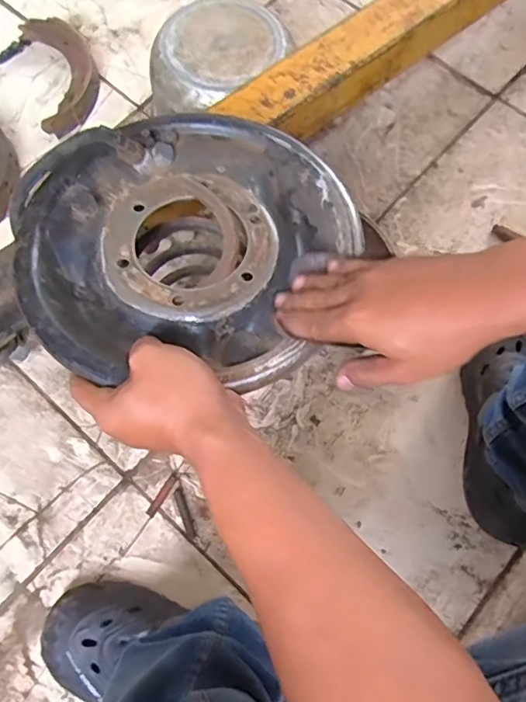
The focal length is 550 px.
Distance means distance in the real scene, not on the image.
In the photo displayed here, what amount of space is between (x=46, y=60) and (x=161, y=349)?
0.745 metres

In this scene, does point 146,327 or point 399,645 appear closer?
point 399,645

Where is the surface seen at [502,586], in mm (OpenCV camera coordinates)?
(279, 274, 638)

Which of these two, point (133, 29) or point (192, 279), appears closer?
point (192, 279)

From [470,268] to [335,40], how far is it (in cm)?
51.0

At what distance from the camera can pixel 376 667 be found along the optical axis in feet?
0.764

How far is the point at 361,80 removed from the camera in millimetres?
698

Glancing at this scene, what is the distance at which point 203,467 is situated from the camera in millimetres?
313

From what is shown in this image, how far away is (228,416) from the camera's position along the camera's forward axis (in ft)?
1.086

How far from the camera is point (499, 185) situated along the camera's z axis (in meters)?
0.822

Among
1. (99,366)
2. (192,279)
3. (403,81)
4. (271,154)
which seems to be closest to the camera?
(99,366)

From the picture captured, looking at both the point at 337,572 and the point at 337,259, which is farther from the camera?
the point at 337,259

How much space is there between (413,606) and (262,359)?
187 mm

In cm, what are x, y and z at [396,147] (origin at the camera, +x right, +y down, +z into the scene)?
(20.5, -31.2, 84.2)

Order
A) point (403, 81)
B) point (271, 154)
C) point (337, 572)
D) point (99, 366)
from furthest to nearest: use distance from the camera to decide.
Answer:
point (403, 81) → point (271, 154) → point (99, 366) → point (337, 572)

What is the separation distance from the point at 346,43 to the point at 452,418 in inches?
19.36

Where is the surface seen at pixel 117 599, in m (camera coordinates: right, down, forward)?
(-0.157, 0.267, 0.590)

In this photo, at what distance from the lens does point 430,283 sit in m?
0.314

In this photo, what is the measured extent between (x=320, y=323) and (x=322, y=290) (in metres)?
0.041

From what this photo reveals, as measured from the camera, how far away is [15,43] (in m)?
0.871

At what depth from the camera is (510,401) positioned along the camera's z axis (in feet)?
1.772

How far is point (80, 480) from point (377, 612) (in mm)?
505

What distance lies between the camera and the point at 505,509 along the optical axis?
60.6 centimetres
